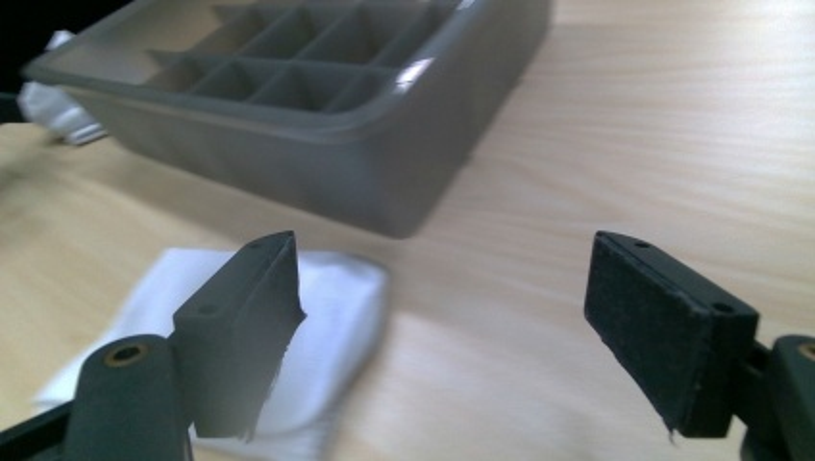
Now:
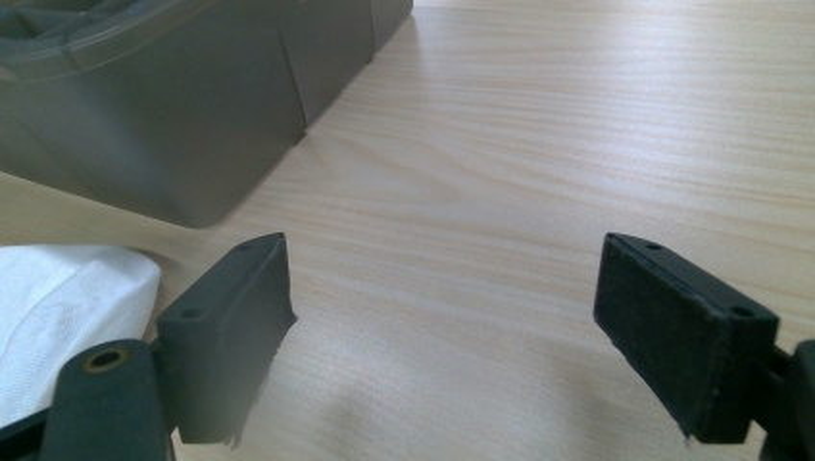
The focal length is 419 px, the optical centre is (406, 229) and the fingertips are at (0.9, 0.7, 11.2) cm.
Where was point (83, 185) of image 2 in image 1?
[306, 201]
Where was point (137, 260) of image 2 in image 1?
[364, 265]
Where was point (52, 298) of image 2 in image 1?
[316, 294]
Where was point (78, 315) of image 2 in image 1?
[340, 308]
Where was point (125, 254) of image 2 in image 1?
[352, 259]
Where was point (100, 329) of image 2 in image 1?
[360, 320]
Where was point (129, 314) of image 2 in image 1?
[377, 309]
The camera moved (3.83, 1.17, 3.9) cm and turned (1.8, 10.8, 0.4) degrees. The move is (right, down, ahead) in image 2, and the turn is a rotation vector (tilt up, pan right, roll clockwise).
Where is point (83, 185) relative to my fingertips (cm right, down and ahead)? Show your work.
Match in image 1: (306, 201)
Lens distortion: small
Corrected for the turn = (306, 201) rotated by (-1.8, -10.8, -0.4) degrees = (218, 214)
Parallax in x = 218 - 83 = 135 px
Pixels from centre = 218 - 406 = -188 px
Depth = (focal length · move right - pixels from centre · move ahead) / parallax = (419 · 3.83 - (-188) · 3.9) / 135 = (1604.77 - (-733.2)) / 135 = 2337.97 / 135 = 17.3 cm
Right of the camera ≈ -13.5 cm
Down from the camera ≈ -1.9 cm
Offset = (right, down, depth) - fingertips = (-13.5, -1.9, 17.3) - (0.9, 0.7, 11.2) = (-14.4, -2.6, 6.1) cm
Between the fingers? no
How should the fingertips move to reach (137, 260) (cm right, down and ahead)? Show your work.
Match in image 1: (364, 265)
Lens distortion: small
Corrected for the turn = (364, 265) rotated by (-1.8, -10.8, -0.4) degrees = (282, 281)
Parallax in x = 282 - 137 = 145 px
Pixels from centre = 282 - 406 = -124 px
Depth = (focal length · move right - pixels from centre · move ahead) / parallax = (419 · 3.83 - (-124) · 3.9) / 145 = (1604.77 - (-483.6)) / 145 = 2088.37 / 145 = 14.4 cm
Right of the camera = (x - centre x) · depth / focal length = (137 - 406) · 14.4 / 419 = -9.2 cm
Down from the camera = (y - centre y) · depth / focal length = (260 - 229) · 14.4 / 419 = 1.1 cm
Offset = (right, down, depth) - fingertips = (-9.2, 1.1, 14.4) - (0.9, 0.7, 11.2) = (-10.1, 0.4, 3.2) cm
Between the fingers? no
